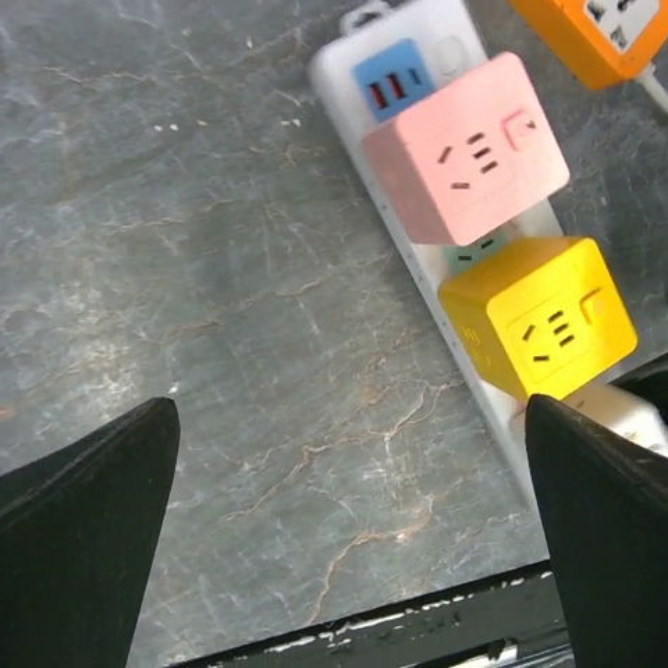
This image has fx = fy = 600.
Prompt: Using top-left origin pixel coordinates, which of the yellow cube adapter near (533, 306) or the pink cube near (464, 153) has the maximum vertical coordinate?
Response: the yellow cube adapter

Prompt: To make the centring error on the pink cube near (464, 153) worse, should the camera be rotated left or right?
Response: left

